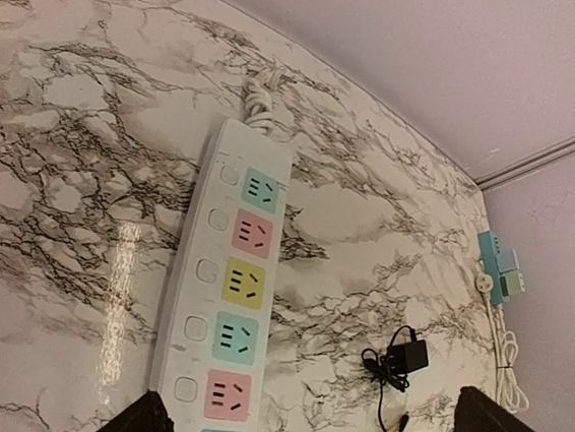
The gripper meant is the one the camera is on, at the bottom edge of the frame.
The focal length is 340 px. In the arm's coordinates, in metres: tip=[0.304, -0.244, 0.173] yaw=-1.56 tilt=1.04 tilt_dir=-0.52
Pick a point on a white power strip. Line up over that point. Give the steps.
White power strip: at (212, 337)
Where the gripper would land: (168, 387)
Offset right in the picture ≈ 0.029 m
Offset up in the picture ≈ 0.037 m
Picture right, in the arm's axes = (cos(yaw), sin(yaw)) = (cos(-1.56), sin(-1.56)) = (0.011, -1.000)
Picture up, in the arm's axes = (-sin(yaw), cos(yaw)) = (1.000, 0.011)
Move = offset right × picture right + offset up × picture up = 0.029 × (0.011, -1.000) + 0.037 × (1.000, 0.011) = (0.037, -0.029) m
New position = tip + move = (0.304, -0.244) + (0.037, -0.029) = (0.341, -0.273) m
Distance to move = √(0.037² + (-0.029)²) = 0.047 m
Already lined up (within 0.02 m)? 0.047 ≥ 0.02, so no
